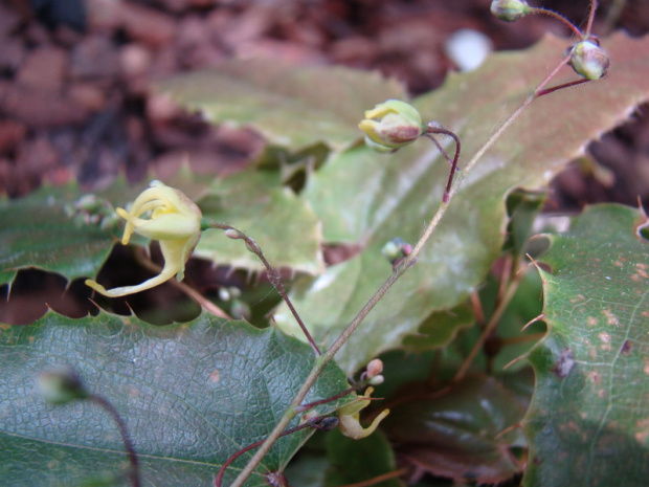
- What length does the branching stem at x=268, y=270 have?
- 2 cm.
